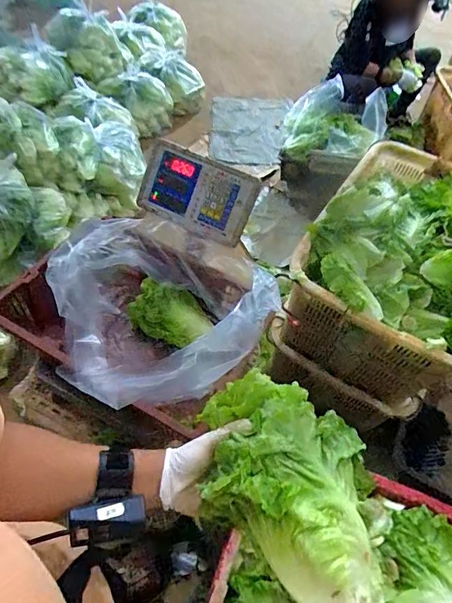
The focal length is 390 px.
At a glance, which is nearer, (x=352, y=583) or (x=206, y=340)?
(x=352, y=583)

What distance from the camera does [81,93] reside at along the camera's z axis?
6.303 feet

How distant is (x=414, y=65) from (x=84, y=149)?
5.762ft

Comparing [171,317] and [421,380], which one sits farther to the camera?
[421,380]

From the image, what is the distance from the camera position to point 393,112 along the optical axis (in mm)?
2327

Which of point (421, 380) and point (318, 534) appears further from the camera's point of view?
point (421, 380)

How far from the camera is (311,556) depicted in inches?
12.61

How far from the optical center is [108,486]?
39.1 cm

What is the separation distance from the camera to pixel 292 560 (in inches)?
12.96

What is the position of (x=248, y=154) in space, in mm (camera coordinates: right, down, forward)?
(127, -823, 2187)

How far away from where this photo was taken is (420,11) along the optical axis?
1818mm

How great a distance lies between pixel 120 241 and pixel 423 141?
2212mm

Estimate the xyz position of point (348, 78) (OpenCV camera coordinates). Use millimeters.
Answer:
(619, -1127, 1975)

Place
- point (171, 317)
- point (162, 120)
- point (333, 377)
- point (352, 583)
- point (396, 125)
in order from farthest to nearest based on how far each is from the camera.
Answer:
point (396, 125) → point (162, 120) → point (333, 377) → point (171, 317) → point (352, 583)

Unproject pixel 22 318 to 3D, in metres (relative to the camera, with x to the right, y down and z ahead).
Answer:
(-0.418, 0.035, 0.803)

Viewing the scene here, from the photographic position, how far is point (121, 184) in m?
1.747

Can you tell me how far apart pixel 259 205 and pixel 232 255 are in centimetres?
134.6

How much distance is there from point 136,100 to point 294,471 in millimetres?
2161

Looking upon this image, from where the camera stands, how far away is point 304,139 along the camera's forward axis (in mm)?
1892

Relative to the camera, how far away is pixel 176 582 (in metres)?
1.091

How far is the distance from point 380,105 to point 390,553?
1789 millimetres

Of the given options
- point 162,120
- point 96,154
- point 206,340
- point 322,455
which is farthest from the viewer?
point 162,120

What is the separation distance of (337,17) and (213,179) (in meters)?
2.070
